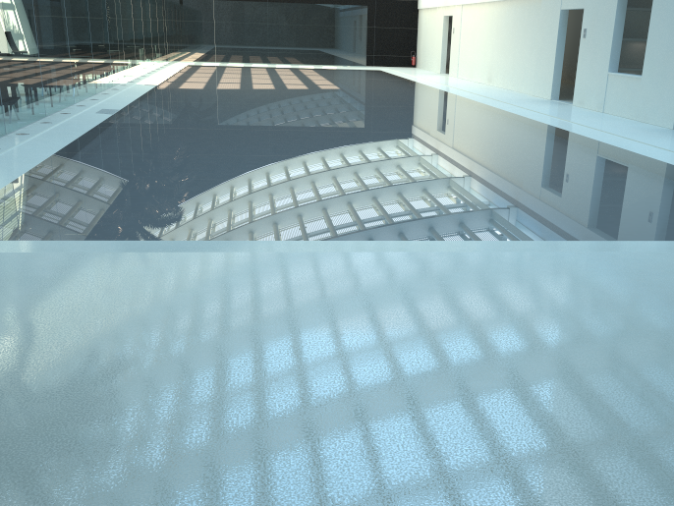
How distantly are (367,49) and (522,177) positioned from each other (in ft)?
112

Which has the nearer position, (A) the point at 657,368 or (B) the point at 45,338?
(A) the point at 657,368

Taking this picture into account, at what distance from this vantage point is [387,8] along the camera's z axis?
144 feet

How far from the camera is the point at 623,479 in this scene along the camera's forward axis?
10.6 ft

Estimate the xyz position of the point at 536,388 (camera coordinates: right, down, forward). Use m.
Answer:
(0.99, 0.66, 4.15)

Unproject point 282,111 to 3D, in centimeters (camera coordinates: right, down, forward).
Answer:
(-115, -295, 1927)

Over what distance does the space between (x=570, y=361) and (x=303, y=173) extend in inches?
269

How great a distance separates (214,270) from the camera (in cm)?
621

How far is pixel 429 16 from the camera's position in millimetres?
41405

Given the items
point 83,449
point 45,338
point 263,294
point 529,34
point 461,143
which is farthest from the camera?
point 529,34

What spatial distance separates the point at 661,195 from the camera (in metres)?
10.1

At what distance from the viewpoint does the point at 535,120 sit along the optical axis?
62.1 ft

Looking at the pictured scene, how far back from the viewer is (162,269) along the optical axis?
6205 millimetres

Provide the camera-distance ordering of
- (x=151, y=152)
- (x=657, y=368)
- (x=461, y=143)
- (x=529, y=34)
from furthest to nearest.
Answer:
(x=529, y=34), (x=461, y=143), (x=151, y=152), (x=657, y=368)

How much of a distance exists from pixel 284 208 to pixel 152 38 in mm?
28758

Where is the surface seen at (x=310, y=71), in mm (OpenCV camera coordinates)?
(-1063, -7503, 38288)

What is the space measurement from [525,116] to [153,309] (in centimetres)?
1579

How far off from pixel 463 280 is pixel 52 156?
7493mm

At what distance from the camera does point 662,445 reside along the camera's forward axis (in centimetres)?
355

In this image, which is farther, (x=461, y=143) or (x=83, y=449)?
(x=461, y=143)

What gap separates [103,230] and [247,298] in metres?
2.53

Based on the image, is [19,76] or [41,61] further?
[41,61]

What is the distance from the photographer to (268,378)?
166 inches
